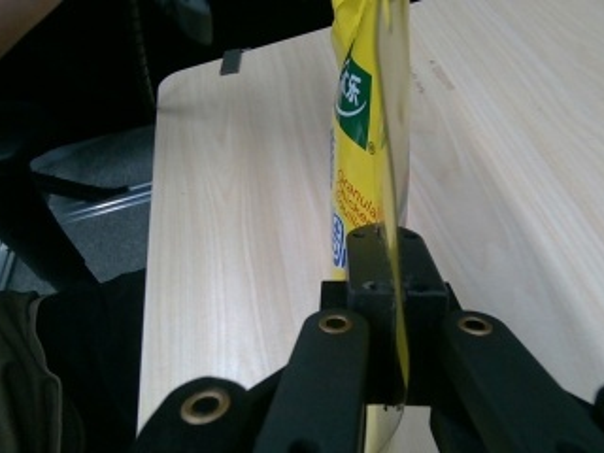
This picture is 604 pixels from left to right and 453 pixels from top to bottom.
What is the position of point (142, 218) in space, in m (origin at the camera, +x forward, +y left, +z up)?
(1.341, 0.499, 0.027)

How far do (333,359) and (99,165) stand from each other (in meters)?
1.660

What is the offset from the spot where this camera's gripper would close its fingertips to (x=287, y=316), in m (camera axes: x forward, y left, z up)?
(0.167, 0.028, -0.054)

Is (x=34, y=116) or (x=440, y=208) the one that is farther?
(x=34, y=116)

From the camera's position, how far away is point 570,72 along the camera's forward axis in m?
0.343

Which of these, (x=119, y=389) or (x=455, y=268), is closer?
(x=455, y=268)

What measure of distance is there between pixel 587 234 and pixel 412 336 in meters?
0.247

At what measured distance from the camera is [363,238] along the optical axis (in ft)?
0.310

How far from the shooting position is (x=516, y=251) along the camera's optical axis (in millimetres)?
262

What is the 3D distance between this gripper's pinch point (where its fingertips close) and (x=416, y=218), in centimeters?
19.8

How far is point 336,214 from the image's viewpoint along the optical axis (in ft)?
0.394

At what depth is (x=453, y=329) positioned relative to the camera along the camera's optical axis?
6.9 centimetres

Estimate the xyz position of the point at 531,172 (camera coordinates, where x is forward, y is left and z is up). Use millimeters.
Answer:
(294, -173, 41)

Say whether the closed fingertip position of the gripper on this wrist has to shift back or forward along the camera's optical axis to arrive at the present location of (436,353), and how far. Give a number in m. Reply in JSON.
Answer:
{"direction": "back", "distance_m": 0.038}

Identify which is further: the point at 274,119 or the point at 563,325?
the point at 274,119

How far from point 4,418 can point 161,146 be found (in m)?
0.268

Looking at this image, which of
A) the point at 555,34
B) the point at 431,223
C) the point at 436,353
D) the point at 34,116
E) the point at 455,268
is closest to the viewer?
the point at 436,353

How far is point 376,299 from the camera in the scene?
7.5cm

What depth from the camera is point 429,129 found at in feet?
1.133

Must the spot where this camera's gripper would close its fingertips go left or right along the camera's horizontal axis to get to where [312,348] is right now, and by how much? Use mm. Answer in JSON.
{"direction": "left", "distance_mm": 17}

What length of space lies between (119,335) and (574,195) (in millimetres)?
428

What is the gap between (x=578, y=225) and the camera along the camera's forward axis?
0.856 feet

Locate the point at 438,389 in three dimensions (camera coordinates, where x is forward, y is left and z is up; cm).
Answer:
(7.4, -2.6, -3.0)

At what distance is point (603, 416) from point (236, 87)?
447 mm

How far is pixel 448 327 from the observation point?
0.069 metres

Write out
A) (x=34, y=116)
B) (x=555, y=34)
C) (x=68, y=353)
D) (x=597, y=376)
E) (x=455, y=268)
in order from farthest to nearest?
(x=34, y=116)
(x=68, y=353)
(x=555, y=34)
(x=455, y=268)
(x=597, y=376)

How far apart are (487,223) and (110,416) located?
38.0cm
